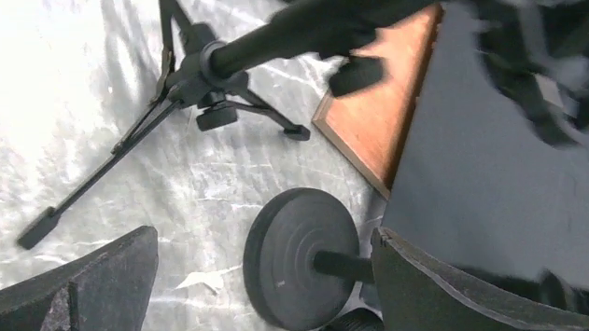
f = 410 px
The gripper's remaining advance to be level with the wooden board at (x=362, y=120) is 18.5 cm.
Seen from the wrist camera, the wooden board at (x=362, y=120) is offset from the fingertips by 7.8 cm right.
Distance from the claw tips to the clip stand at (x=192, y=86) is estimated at 8.9 cm.
